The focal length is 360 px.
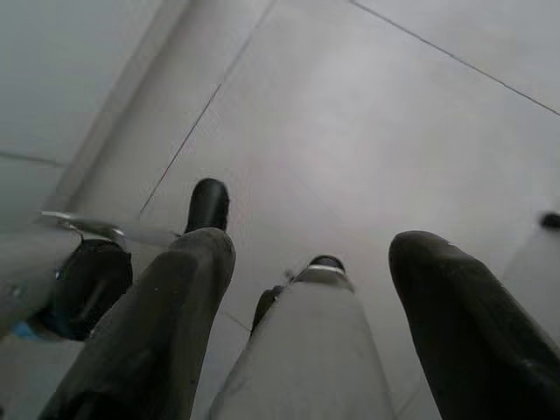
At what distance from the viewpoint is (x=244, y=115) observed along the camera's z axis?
23.72 inches

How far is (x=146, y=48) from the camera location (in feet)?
1.948

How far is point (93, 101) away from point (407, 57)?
20.82 inches

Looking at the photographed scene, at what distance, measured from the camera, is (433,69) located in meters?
0.560

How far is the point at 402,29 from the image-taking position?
1.843 feet

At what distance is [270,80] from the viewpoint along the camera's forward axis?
592 millimetres

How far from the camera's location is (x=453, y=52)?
55.4 cm

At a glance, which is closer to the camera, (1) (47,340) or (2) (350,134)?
(1) (47,340)

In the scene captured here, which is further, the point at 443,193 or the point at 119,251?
the point at 443,193

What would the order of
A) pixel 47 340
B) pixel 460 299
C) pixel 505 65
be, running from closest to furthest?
pixel 460 299 < pixel 47 340 < pixel 505 65

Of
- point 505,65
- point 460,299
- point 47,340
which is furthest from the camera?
point 505,65

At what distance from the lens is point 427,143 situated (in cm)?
56.8

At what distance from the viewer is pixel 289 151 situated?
23.48 inches

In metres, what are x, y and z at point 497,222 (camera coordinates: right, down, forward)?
(0.346, 0.027, 0.563)

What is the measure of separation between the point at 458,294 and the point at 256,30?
610 mm

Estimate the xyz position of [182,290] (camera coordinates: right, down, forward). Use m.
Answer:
(-0.018, 0.016, 0.065)

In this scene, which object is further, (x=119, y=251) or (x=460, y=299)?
(x=119, y=251)

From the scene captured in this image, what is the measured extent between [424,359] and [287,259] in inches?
20.93

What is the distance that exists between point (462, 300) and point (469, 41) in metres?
0.614

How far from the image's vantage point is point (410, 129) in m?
0.570

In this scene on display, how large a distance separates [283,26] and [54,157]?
456 millimetres

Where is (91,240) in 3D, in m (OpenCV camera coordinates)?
(-0.153, 0.028, 0.287)

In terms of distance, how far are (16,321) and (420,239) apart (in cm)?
26.2
